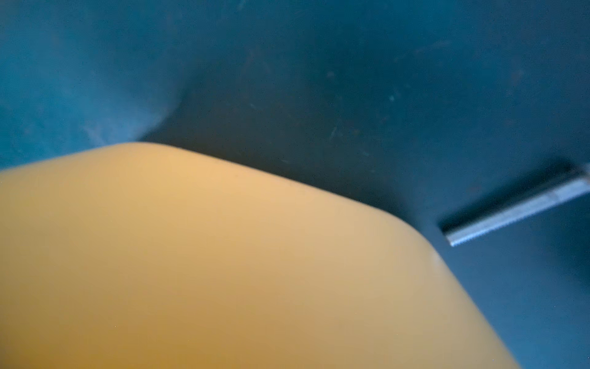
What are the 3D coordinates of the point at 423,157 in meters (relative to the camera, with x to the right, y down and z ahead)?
(0.040, -0.007, 0.066)

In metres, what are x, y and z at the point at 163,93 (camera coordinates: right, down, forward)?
(-0.045, -0.027, 0.068)

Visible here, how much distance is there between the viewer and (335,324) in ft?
0.134

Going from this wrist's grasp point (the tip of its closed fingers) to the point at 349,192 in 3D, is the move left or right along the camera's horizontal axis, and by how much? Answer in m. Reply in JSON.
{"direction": "right", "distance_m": 0.017}

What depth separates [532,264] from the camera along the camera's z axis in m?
0.076

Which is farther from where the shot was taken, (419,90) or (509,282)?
(509,282)

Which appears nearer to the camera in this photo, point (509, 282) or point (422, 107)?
point (422, 107)

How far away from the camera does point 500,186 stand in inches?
2.62

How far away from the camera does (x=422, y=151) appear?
0.215 feet

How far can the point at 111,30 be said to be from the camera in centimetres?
6.3

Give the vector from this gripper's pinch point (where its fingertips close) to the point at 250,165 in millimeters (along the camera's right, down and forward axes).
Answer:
(-18, -56, -21)

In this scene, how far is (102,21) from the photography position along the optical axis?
0.062 metres

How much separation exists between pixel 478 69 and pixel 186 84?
0.279ft

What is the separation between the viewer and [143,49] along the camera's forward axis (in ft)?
0.209

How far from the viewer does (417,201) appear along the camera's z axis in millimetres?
72

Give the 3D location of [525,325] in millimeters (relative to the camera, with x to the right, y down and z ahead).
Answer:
(96, 58, 88)

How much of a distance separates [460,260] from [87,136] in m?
0.150

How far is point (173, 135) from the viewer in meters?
0.073

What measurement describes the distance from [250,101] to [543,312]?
0.138 meters

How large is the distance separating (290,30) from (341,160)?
39 millimetres

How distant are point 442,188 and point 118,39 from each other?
0.368ft

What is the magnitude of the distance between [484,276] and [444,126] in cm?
6.1

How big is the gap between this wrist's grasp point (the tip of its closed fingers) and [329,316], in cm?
5.9
